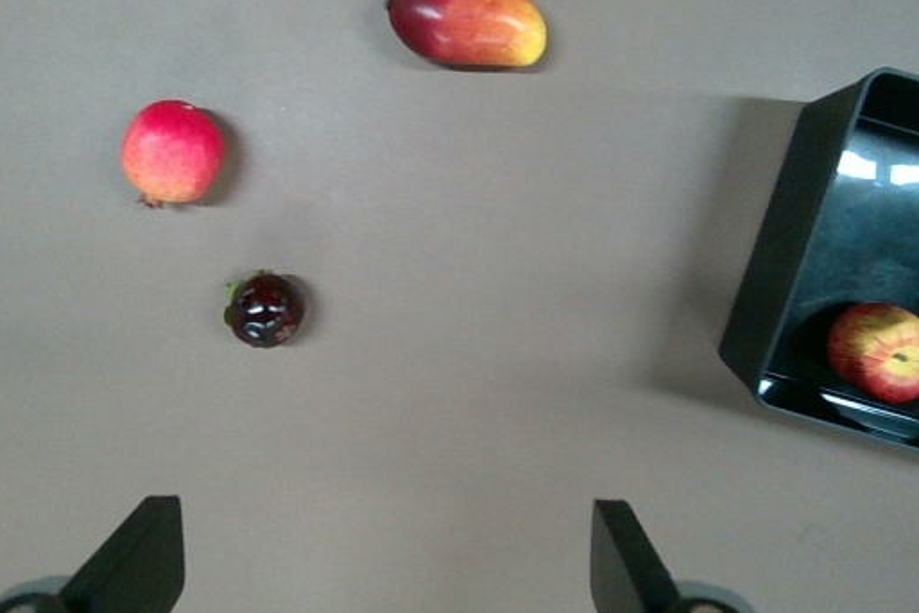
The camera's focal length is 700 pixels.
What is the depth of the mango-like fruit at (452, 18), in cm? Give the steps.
True size ≈ 11.6 cm
Edges: (389, 16), (544, 23)
Size in the image = √((544 - 389)² + (23 - 16)²) = 155 px
Depth = focal length × true size / size in the image = 700 × 11.6 / 155 = 52.4 cm
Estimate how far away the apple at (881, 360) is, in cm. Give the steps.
True size ≈ 6.9 cm
Edges: (866, 392), (907, 310)
Size in the image = √((907 - 866)² + (392 - 310)²) = 92 px
Depth = focal length × true size / size in the image = 700 × 6.9 / 92 = 52.5 cm
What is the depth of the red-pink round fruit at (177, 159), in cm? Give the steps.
True size ≈ 7.5 cm
Edges: (151, 106), (196, 198)
Size in the image = √((196 - 151)² + (198 - 106)²) = 102 px
Depth = focal length × true size / size in the image = 700 × 7.5 / 102 = 51.5 cm
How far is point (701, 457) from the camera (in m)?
0.595
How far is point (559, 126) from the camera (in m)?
0.563
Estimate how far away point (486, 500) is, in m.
0.608
